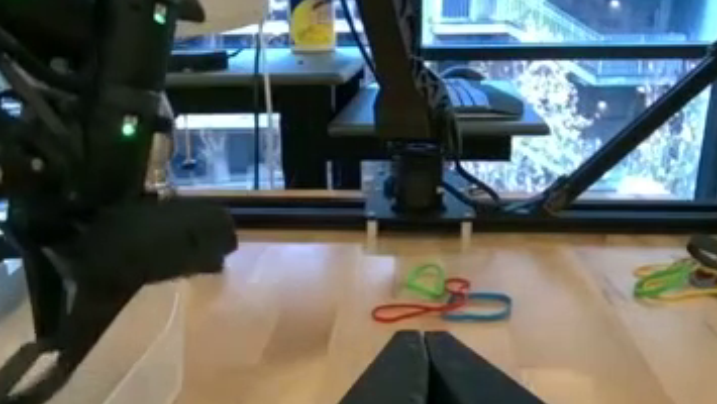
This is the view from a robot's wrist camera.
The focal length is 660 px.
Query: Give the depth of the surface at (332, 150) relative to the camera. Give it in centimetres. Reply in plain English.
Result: About 116.5 cm from the camera.
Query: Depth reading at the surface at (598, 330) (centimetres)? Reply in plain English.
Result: It's about 51.7 cm away.
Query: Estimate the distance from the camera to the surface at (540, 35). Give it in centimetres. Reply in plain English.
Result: 277.9 cm from the camera.
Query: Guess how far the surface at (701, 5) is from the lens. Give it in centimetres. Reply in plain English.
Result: Roughly 276.4 cm from the viewpoint.
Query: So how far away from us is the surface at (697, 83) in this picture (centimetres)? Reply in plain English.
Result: Maybe 70.5 cm.
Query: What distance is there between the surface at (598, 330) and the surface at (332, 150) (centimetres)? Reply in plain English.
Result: roughly 71.7 cm
